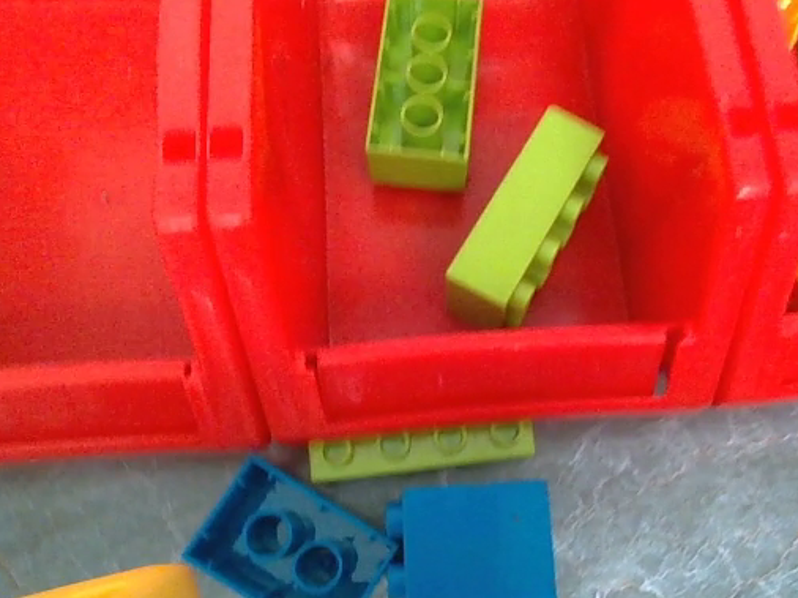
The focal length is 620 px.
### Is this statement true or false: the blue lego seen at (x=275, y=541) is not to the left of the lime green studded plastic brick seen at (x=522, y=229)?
False.

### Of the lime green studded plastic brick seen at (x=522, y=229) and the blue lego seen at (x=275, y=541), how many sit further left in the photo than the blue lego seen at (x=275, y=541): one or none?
None.

